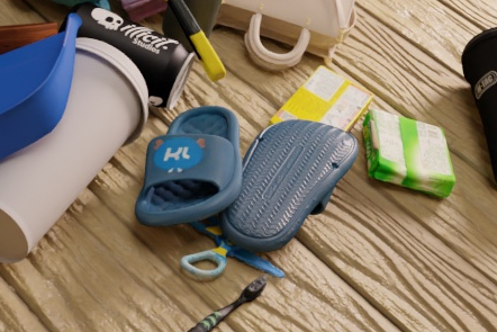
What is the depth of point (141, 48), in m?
1.12
